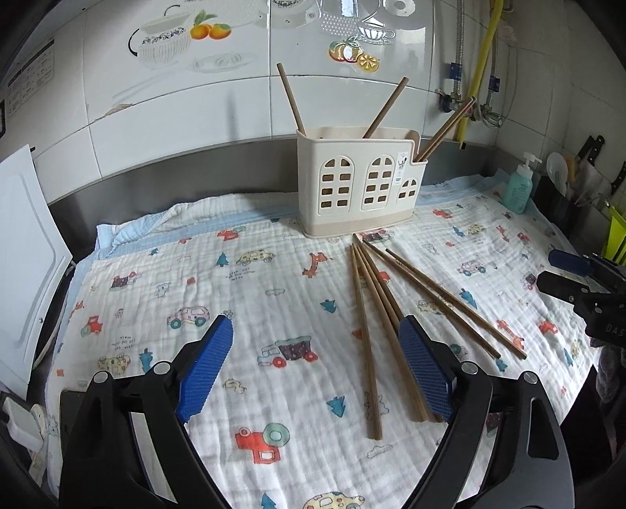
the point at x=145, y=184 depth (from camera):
31.6 centimetres
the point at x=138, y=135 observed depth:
28.0 centimetres
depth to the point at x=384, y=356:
20.5 centimetres
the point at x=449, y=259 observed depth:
31.1 centimetres
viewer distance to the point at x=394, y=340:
21.3 centimetres
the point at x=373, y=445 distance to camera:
14.1 centimetres
